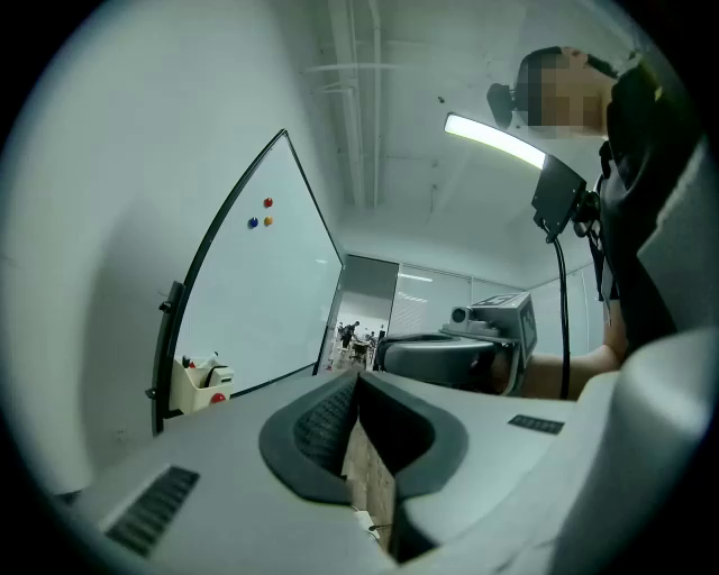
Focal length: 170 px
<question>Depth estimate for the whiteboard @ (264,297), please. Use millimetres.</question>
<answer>Estimated at 574 mm.</answer>
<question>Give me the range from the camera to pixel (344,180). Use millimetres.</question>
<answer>Pixel (344,180) sits about 2528 mm away.</answer>
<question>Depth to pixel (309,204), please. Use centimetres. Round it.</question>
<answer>About 73 cm from the camera.</answer>
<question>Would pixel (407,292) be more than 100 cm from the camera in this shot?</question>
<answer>Yes.</answer>
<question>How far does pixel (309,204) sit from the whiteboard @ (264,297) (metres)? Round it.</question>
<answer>About 0.46 m, straight-line.</answer>
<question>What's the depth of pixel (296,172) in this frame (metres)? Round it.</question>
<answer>Depth: 0.56 m.</answer>
